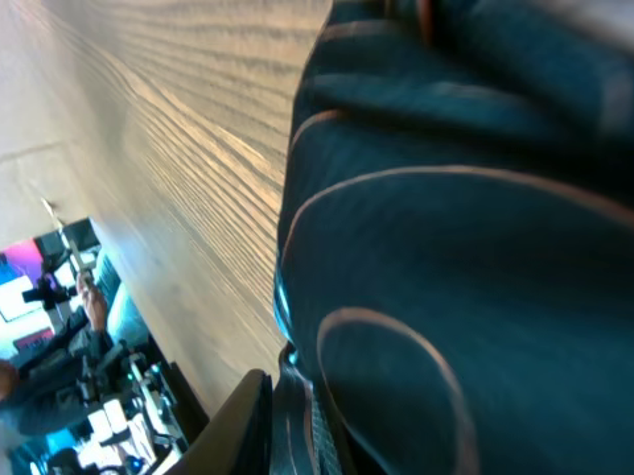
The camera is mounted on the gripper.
Find out if the spot at (74,33) is farther than 0.48 m from the camera
Reply YES or NO.
NO

Along the viewing direction, how far away is the spot at (266,289)? Reply in plain English.
The camera is 0.169 m from the spot at (266,289).

Which object, the spot at (386,67) or the spot at (37,23), has more distance to the camera? Reply in plain English.
The spot at (37,23) is further away.

Estimate the camera's range to the spot at (342,21). Reply in plain English.
Its depth is about 0.084 m.

Which is closer to where the photo was taken from, the spot at (593,366) or the spot at (211,362)? Reply in plain English.
That would be the spot at (593,366).

how far is it the spot at (386,67) to the spot at (211,362)
Reply in plain English.
roughly 0.278 m

